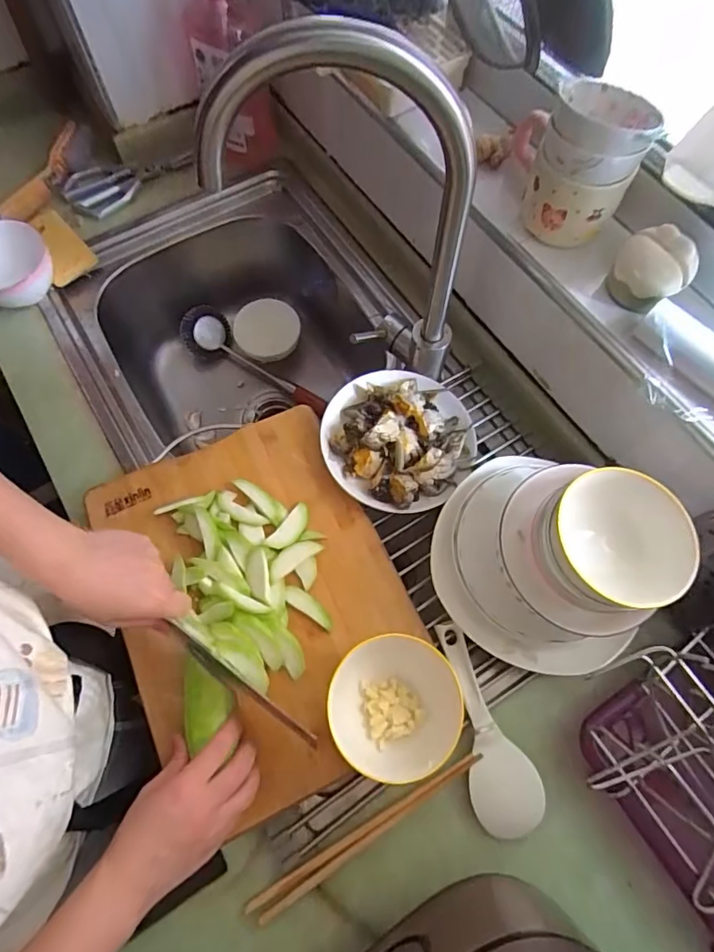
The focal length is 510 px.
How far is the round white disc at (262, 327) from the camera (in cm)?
88.0
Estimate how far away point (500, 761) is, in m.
0.481
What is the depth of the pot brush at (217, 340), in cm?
87.3
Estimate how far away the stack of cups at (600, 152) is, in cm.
47.9
